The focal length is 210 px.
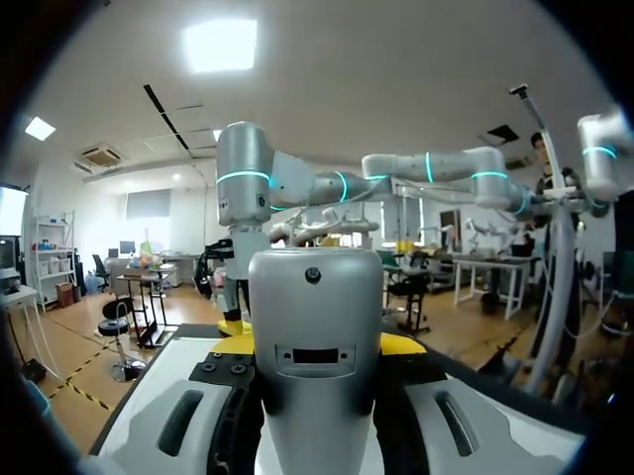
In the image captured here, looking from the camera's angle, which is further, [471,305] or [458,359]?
[471,305]

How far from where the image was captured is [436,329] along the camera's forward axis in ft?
6.686

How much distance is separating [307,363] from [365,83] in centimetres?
238.4

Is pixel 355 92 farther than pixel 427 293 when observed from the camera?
No

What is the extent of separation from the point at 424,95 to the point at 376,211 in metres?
3.203

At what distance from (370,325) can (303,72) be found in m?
2.223

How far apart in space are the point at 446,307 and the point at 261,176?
10.827 ft

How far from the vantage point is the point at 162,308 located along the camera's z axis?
6.379 ft

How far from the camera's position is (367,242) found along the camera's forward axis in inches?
88.08

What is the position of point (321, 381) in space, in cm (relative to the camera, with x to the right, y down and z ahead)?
(0.0, 4.8, 6.3)

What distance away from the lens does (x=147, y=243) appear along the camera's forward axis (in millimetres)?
1599

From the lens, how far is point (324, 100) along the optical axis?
78.86 inches

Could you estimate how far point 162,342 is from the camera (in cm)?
152.3

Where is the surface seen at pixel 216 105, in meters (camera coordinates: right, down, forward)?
(-1.238, -1.640, 1.830)

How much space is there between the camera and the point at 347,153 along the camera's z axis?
3.547 m

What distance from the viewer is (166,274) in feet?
5.663

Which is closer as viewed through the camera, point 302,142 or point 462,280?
point 302,142

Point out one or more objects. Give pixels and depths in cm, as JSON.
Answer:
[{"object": "probe", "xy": [315, 298], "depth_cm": 6.5}]
